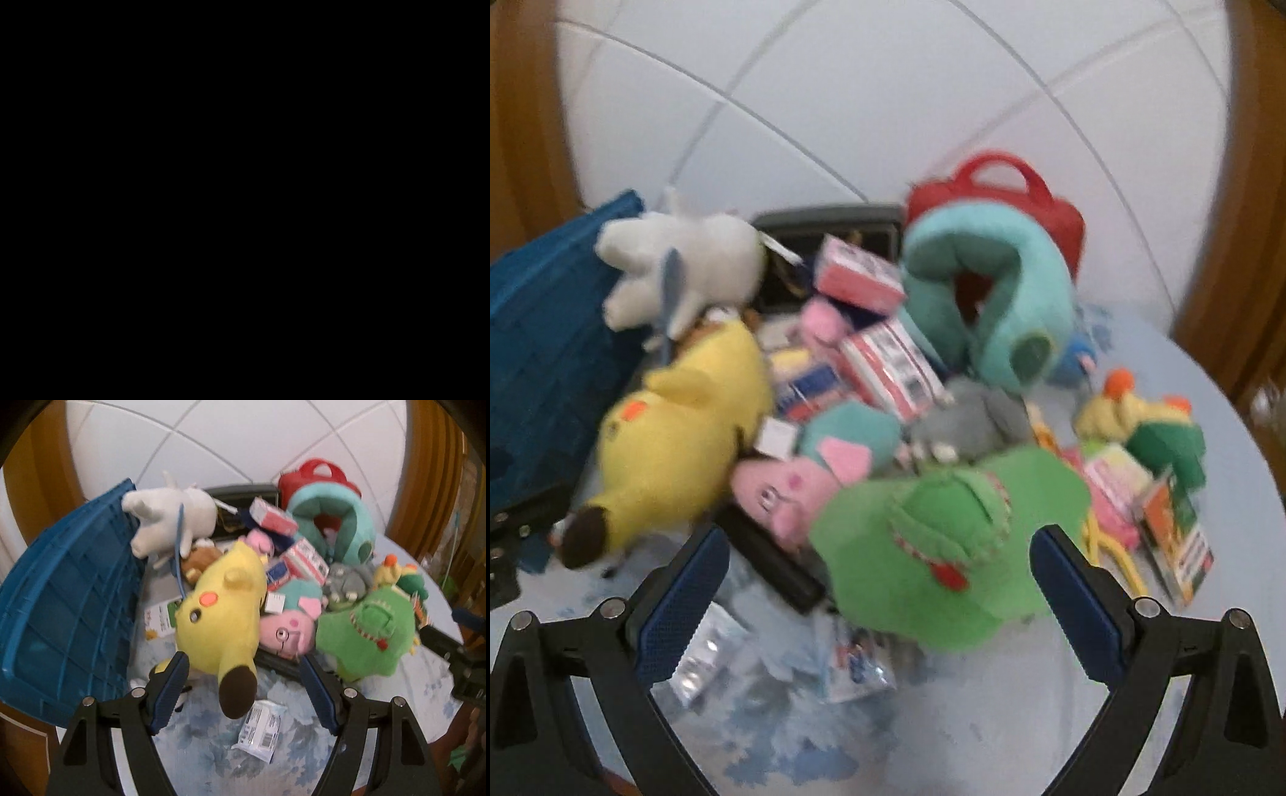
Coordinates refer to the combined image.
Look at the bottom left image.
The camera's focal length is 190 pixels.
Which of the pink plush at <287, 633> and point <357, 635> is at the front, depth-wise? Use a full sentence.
Comparing the pink plush at <287, 633> with point <357, 635>, the nearer to the camera is point <357, 635>.
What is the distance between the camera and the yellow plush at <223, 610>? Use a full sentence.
The range from the camera to the yellow plush at <223, 610> is 23.4 cm.
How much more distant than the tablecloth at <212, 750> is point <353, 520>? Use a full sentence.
The depth of point <353, 520> exceeds that of the tablecloth at <212, 750> by 12.4 cm.
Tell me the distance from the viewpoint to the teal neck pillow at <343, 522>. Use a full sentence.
From the lens, the teal neck pillow at <343, 522> is about 39.9 cm away.
